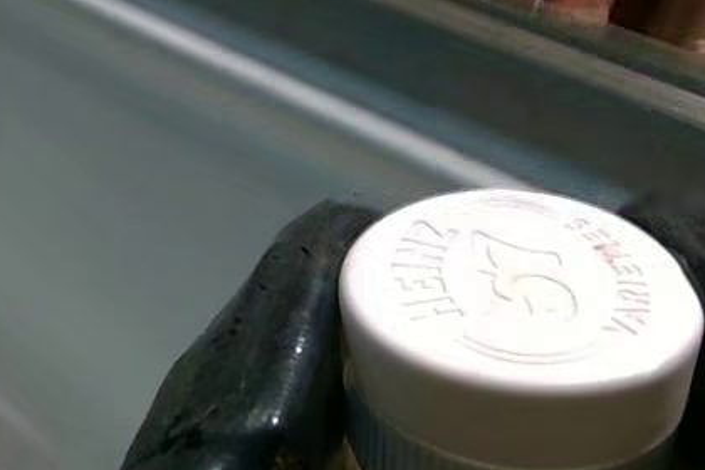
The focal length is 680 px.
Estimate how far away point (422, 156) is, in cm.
17.5
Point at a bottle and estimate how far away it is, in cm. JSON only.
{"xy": [524, 329], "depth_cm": 6.2}
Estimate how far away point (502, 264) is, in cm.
7.0
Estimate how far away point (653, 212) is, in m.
0.084
